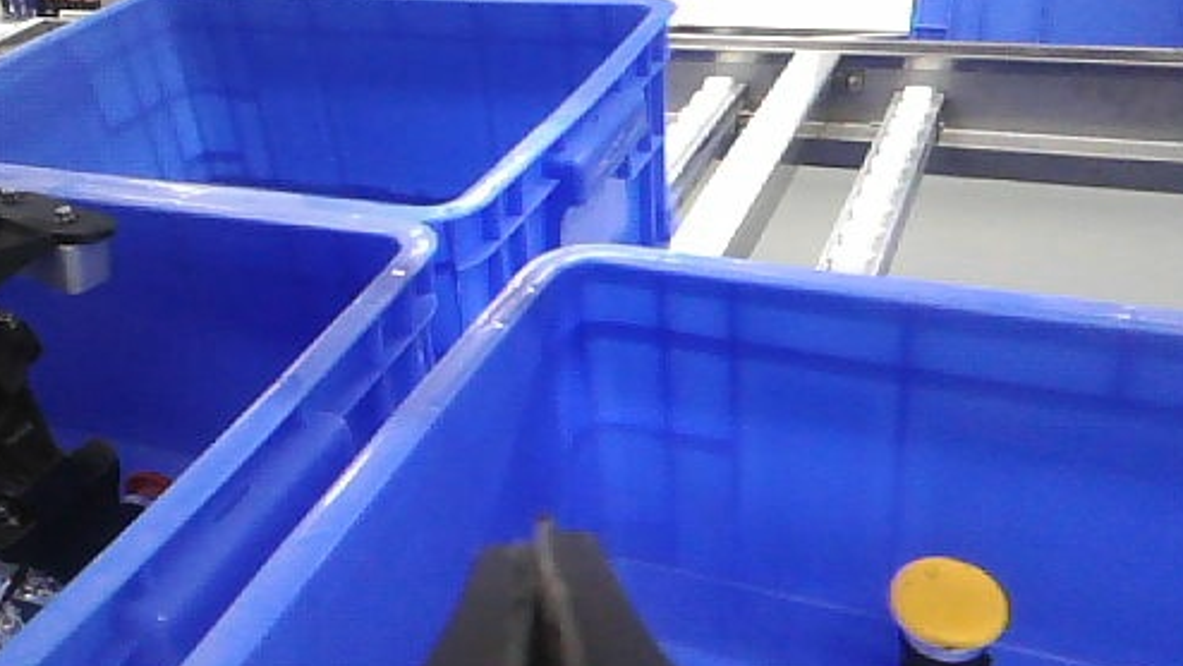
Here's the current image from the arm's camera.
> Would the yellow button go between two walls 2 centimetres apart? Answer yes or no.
no
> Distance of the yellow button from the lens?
40.3 centimetres
